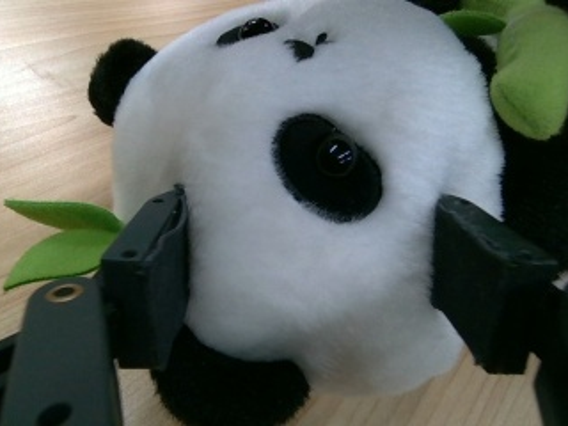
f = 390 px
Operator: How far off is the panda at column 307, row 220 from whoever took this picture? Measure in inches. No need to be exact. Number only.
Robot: 3
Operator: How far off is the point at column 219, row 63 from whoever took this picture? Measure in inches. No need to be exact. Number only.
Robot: 3
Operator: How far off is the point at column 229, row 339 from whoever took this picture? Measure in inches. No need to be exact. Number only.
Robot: 3
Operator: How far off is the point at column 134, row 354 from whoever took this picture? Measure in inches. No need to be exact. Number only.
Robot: 3
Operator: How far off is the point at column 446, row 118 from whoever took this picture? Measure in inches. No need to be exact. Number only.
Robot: 3
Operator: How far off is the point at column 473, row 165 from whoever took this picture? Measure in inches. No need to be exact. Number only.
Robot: 3
